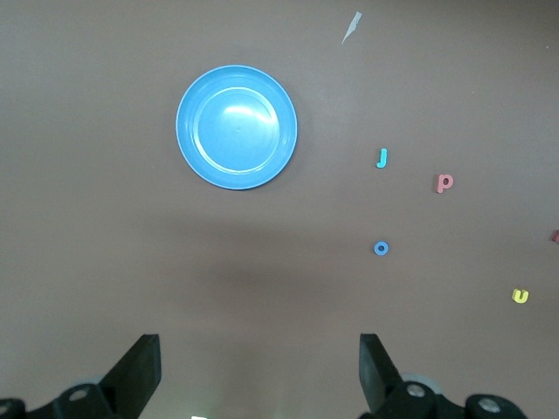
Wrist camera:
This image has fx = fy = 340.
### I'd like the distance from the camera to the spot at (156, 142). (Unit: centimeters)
57.9 centimeters.

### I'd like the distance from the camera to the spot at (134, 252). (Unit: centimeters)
61.1 centimeters.

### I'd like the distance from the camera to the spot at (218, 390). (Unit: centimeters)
65.6 centimeters.

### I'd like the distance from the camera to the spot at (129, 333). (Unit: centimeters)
63.7 centimeters.

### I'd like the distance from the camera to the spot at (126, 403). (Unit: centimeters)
11.8 centimeters.

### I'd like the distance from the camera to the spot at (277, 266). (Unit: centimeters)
61.3 centimeters.

